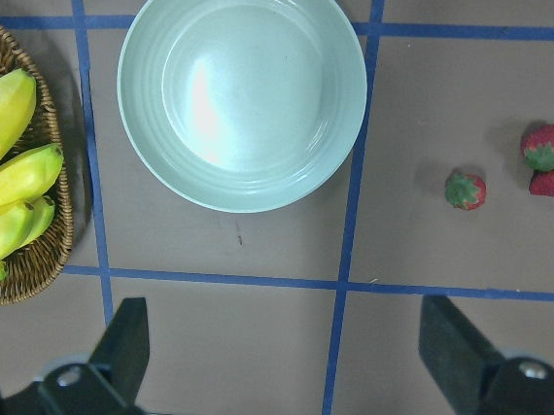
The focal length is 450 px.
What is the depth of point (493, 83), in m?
0.366
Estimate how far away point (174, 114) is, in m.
0.384
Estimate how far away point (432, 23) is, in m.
0.352
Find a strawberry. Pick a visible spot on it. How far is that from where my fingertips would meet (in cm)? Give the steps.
Where the fingertips would meet: pixel (283, 305), depth ≈ 15.9 cm
Strawberry: pixel (467, 190), depth ≈ 37.3 cm
Forward = object depth - fingertip depth = 37.3 - 15.9 = 21.4 cm
Right of the fingertips ≈ 16.6 cm
Down from the fingertips ≈ -4.2 cm
Straight-line distance = √(forward² + right² + down²) = √(21.4² + 16.6² + (-4.2)²) = 27.4 cm
